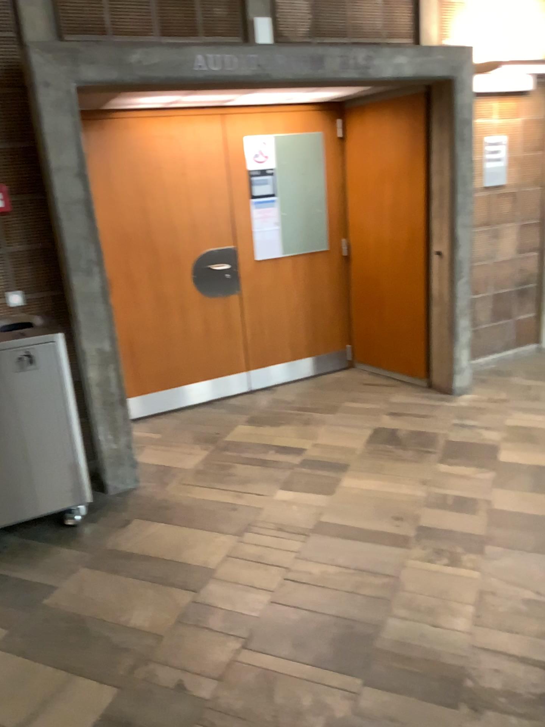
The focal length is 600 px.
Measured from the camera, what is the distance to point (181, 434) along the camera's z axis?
4.01 m

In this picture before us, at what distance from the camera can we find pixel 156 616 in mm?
2311

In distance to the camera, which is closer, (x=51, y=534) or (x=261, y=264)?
(x=51, y=534)

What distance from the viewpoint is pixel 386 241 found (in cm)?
442

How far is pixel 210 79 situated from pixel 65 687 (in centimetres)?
277

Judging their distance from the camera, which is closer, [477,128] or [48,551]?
[48,551]

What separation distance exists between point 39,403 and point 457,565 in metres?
1.97

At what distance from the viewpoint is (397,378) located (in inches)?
183

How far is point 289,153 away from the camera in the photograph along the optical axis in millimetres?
4445

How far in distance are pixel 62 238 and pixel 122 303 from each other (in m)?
1.21

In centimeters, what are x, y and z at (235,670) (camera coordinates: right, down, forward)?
(-12, 107, 203)

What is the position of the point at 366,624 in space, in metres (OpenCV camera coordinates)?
(0.35, 0.98, 2.18)

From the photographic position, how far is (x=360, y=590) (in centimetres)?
236

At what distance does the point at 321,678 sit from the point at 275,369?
9.89ft

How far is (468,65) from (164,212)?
2.18 m

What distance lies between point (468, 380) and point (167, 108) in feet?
9.35

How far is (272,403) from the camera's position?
14.6 feet

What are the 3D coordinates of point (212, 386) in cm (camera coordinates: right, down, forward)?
(-45, 24, 460)

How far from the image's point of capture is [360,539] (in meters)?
2.70

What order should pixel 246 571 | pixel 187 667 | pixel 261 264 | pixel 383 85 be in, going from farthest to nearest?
pixel 261 264
pixel 383 85
pixel 246 571
pixel 187 667

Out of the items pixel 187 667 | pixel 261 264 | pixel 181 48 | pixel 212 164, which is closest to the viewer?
pixel 187 667

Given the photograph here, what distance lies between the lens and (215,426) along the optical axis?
412cm

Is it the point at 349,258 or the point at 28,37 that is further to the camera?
the point at 349,258
